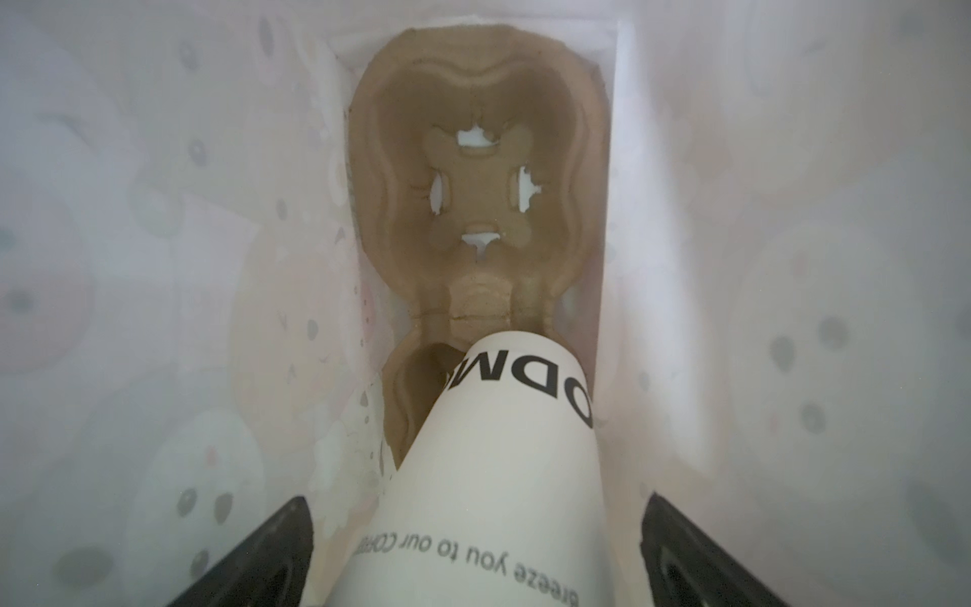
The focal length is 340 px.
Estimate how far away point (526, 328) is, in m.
0.169
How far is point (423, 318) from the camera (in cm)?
16.8
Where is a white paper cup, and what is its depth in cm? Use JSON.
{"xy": [487, 525], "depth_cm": 8.0}
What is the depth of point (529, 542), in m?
0.080
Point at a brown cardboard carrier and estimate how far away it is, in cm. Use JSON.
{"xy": [497, 79], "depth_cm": 14.2}
